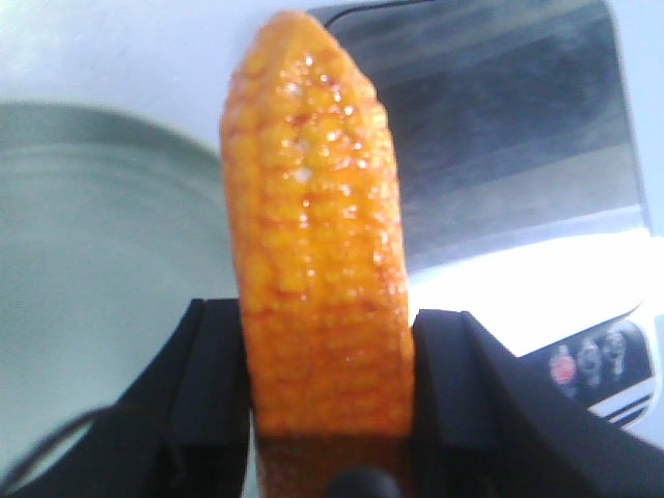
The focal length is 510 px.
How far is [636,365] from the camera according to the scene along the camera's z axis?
0.764 ft

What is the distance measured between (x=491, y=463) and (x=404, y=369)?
0.021 metres

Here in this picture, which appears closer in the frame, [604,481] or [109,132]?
[604,481]

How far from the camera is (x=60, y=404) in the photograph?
17.5 cm

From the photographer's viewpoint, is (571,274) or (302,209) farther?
(571,274)

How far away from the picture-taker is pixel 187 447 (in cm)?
7.5

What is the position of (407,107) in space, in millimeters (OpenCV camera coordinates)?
(27, -43, 183)

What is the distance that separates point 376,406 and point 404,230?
0.099m

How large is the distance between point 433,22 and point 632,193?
0.370 ft

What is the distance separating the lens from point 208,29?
20.0 centimetres

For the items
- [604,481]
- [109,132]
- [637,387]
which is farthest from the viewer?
[637,387]

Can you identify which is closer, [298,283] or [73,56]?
[298,283]

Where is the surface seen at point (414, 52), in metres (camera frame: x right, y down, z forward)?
(0.029, -0.063, 0.184)

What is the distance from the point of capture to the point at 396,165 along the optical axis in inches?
7.15

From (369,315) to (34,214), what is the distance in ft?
0.447

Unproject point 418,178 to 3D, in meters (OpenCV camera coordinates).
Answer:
(0.031, -0.017, 0.184)

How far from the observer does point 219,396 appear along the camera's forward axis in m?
0.083

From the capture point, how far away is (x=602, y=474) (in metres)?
0.062

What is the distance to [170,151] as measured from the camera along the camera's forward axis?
17.4cm

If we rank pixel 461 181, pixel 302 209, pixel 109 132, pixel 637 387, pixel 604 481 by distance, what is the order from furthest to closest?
pixel 637 387 > pixel 461 181 > pixel 109 132 > pixel 302 209 > pixel 604 481

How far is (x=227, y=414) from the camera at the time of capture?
0.080 m

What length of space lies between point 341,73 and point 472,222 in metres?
0.118

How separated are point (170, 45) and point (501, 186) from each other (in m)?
0.138
